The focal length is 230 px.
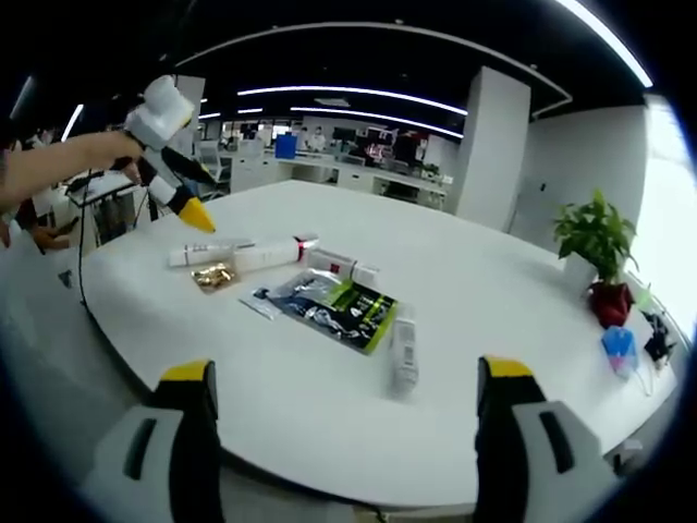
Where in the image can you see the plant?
(594, 234)

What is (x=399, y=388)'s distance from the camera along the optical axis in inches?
7.70

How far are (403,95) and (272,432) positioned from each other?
15.885ft

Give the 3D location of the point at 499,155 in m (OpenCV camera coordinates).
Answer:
(1.741, -1.191, 1.981)

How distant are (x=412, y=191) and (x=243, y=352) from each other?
342.1 cm

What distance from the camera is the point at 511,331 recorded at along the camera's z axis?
29.5 cm

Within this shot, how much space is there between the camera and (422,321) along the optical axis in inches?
11.91

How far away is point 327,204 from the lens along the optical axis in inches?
31.44

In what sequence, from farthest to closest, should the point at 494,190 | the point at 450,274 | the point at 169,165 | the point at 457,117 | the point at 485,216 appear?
the point at 457,117
the point at 485,216
the point at 494,190
the point at 450,274
the point at 169,165

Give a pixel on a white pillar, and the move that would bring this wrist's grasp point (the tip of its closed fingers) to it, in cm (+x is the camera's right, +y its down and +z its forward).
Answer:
[490, 147], offset (161.5, -132.1, 185.2)

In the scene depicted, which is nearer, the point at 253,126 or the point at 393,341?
the point at 393,341

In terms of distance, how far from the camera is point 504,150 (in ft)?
6.338

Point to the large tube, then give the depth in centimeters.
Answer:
(207, 254), 33.5 centimeters

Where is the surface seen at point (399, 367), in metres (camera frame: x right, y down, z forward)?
(0.050, 0.102, 0.195)

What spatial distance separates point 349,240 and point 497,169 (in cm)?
251.5

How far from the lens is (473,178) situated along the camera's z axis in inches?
86.97

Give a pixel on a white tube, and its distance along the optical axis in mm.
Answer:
(405, 349), 214 mm

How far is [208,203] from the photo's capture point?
2.115 feet

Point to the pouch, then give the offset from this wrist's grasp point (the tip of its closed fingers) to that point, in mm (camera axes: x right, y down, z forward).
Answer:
(332,302), offset (-30, 2, 177)

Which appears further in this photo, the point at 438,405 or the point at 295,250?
the point at 295,250

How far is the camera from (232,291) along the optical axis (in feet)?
0.968

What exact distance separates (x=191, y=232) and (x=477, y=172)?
2.698 m
